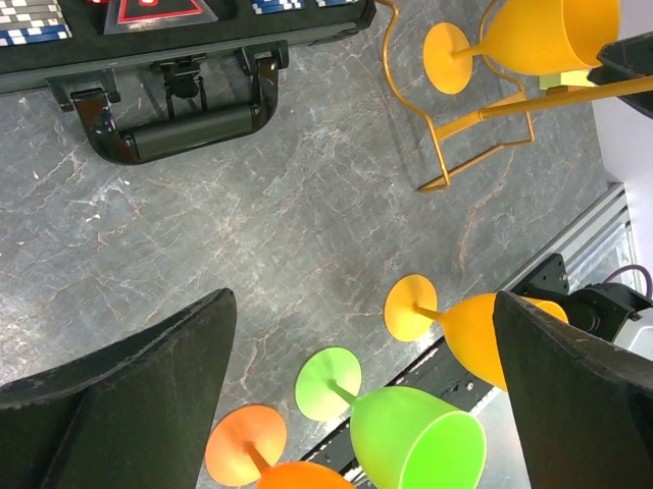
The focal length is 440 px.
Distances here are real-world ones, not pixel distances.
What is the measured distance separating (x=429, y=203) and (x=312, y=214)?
0.144 meters

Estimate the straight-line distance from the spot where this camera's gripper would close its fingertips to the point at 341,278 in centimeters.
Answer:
28.9

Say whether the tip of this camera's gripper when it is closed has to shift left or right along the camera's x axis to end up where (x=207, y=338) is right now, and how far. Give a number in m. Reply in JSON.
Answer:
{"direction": "left", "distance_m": 0.046}

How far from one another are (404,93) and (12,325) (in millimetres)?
384

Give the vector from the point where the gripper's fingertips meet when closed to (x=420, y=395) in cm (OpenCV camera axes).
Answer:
(5.7, 9.4, 17.5)

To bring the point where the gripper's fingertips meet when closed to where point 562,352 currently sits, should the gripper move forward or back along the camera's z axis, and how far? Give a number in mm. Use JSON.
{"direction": "back", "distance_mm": 57}

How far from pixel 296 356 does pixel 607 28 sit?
401mm

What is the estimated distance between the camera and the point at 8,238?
30.9cm

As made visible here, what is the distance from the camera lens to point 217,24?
307mm

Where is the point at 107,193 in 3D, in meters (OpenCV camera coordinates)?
(-0.157, -0.037, 0.333)

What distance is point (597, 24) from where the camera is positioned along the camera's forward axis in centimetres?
35.5

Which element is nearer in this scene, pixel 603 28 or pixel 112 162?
pixel 112 162

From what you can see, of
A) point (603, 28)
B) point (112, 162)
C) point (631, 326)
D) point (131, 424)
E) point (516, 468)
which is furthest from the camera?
point (516, 468)

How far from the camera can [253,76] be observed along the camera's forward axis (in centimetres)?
34.0

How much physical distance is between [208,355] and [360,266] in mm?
327

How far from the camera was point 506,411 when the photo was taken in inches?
23.14

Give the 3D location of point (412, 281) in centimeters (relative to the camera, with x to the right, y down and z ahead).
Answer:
(9.6, 4.1, 48.0)

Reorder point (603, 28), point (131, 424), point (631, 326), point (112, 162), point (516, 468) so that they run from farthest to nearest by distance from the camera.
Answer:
point (516, 468), point (631, 326), point (603, 28), point (112, 162), point (131, 424)

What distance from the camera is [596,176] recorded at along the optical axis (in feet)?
2.119

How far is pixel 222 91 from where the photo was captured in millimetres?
351

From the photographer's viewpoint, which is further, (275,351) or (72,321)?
(275,351)

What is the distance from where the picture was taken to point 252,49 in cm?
32.1

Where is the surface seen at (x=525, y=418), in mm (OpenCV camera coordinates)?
(54, 47, 113)

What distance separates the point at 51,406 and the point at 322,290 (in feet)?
1.194

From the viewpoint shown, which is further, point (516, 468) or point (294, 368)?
point (516, 468)

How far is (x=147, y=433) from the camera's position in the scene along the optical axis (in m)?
0.093

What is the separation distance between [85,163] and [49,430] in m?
0.301
